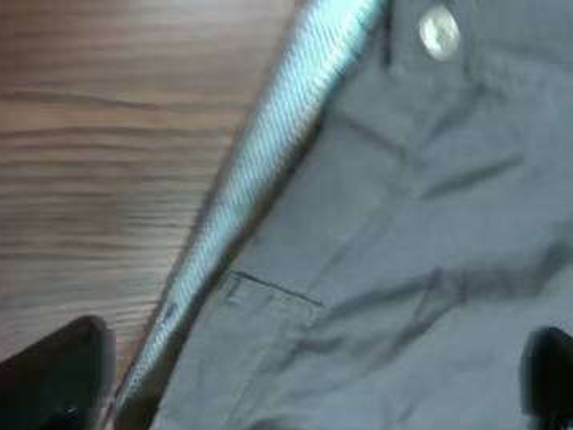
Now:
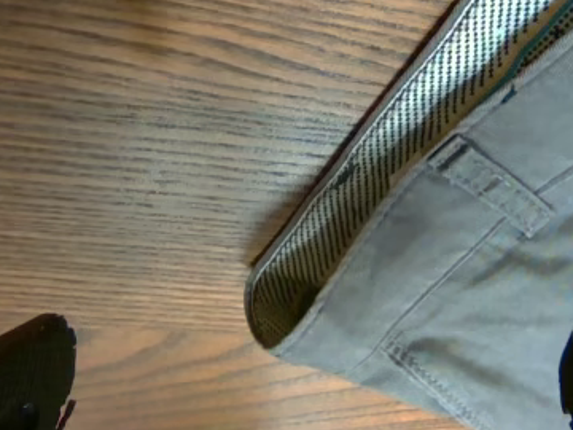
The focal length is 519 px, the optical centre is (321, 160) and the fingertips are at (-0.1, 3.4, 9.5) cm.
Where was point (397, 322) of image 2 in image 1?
[233, 413]
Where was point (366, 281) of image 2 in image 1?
[197, 386]
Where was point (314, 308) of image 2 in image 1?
[158, 415]
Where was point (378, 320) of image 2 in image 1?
[214, 415]
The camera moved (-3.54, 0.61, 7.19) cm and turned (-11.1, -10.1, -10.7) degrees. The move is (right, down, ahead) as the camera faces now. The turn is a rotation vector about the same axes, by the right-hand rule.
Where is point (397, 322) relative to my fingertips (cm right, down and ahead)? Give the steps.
Same point in image 1: (233, 413)
Lens distortion: small
Corrected for the turn = (233, 413) rotated by (11.1, 10.1, 10.7) degrees = (295, 284)
Shift in x = 295 - 397 = -102 px
Pixels from centre = 295 - 321 = -26 px
Depth = (focal length * move right - pixels from centre * move ahead) / shift = (519 * (-3.54) - (-26) * 7.19) / (-102) = (-1837.26 - (-186.94)) / (-102) = -1650.32 / (-102) = 16.2 cm
Right of the camera = (x - centre x) * depth / focal length = (397 - 321) * 16.2 / 519 = 2.4 cm
Down from the camera = (y - centre y) * depth / focal length = (322 - 160) * 16.2 / 519 = 5.1 cm
Offset = (right, down, depth) - fingertips = (2.4, 5.1, 16.2) - (-0.1, 3.4, 9.5) = (2.5, 1.7, 6.7) cm
Between the fingers? no
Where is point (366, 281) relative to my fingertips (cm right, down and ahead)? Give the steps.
Same point in image 1: (197, 386)
Lens distortion: small
Corrected for the turn = (197, 386) rotated by (11.1, 10.1, 10.7) degrees = (268, 254)
Shift in x = 268 - 366 = -98 px
Pixels from centre = 268 - 321 = -53 px
Depth = (focal length * move right - pixels from centre * move ahead) / shift = (519 * (-3.54) - (-53) * 7.19) / (-98) = (-1837.26 - (-381.07)) / (-98) = -1456.19 / (-98) = 14.9 cm
Right of the camera = (x - centre x) * depth / focal length = (366 - 321) * 14.9 / 519 = 1.3 cm
Down from the camera = (y - centre y) * depth / focal length = (281 - 160) * 14.9 / 519 = 3.5 cm
Offset = (right, down, depth) - fingertips = (1.3, 3.5, 14.9) - (-0.1, 3.4, 9.5) = (1.4, 0.1, 5.4) cm
Between the fingers? no
